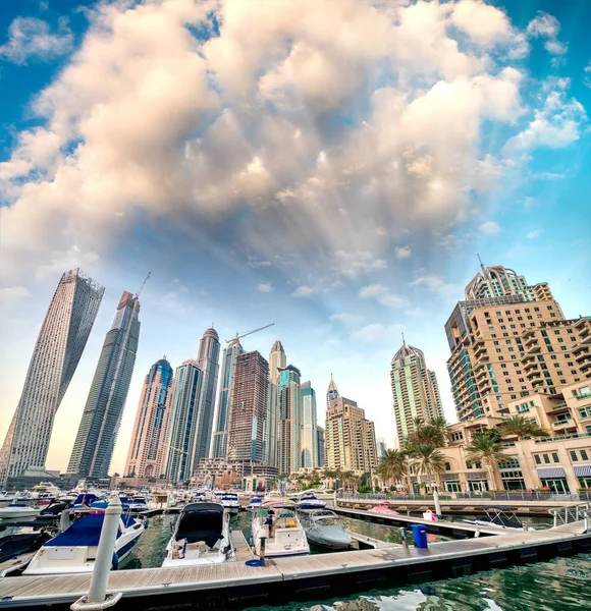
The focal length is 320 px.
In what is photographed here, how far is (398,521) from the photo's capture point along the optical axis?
3522 centimetres

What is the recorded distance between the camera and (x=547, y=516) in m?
34.9

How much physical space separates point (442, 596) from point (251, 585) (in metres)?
7.80

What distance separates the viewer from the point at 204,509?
2128 centimetres

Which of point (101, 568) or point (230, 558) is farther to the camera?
point (230, 558)

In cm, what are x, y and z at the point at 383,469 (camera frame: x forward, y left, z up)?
(7250, -1969, -3677)

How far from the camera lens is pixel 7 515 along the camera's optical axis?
1825 inches

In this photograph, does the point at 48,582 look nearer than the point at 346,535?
Yes

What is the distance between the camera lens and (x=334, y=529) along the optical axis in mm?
22688

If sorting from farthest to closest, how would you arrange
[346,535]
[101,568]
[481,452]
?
[481,452] → [346,535] → [101,568]

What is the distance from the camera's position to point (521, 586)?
14188mm

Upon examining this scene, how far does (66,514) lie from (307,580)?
59.0 ft

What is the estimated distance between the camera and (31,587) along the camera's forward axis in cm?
1160

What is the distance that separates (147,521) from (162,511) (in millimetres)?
20961

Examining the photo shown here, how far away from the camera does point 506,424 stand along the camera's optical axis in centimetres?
6103

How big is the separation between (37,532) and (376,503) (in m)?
49.8

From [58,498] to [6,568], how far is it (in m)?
75.8

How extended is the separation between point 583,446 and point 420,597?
49.2 metres

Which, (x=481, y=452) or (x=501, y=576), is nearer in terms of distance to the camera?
(x=501, y=576)

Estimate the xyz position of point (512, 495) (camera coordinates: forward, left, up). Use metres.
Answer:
(41.03, -27.38, -24.03)

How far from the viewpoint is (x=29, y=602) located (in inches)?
412

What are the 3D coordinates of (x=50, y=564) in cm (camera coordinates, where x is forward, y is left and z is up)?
(1420, 1072, -1134)

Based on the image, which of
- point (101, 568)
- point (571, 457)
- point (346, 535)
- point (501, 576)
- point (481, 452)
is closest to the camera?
point (101, 568)
